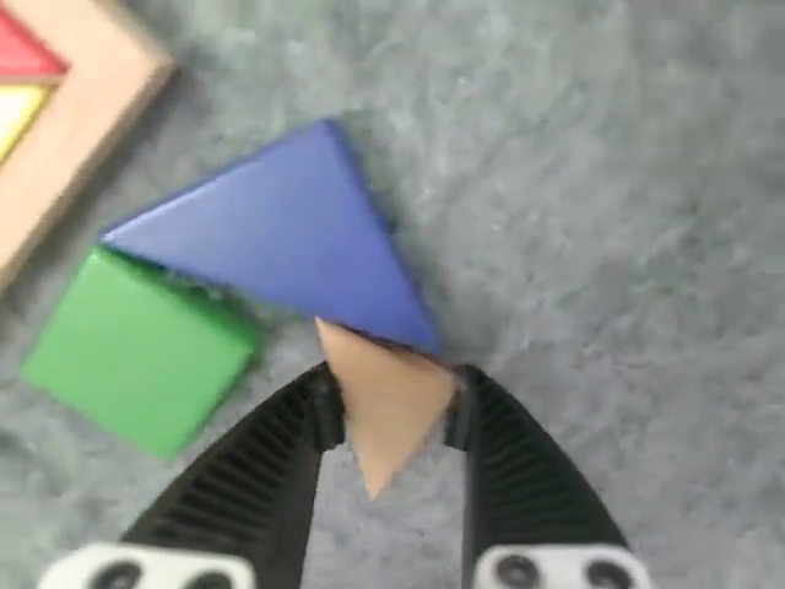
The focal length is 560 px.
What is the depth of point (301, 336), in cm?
11.9
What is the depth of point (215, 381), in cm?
11.3
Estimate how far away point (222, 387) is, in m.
0.114
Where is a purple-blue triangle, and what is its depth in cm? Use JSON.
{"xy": [283, 234], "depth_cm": 10.1}
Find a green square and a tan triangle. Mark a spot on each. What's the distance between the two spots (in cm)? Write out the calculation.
Green square: at (141, 349), depth ≈ 11.1 cm
Tan triangle: at (386, 416), depth ≈ 11.6 cm
Gap across the image ≈ 5.1 cm
Depth gap = 11.6 − 11.1 = 0.5 cm
Straight-line distance = √(gap across the image² + depth gap²) = √(5.1² + 0.5²) = 5.1 cm
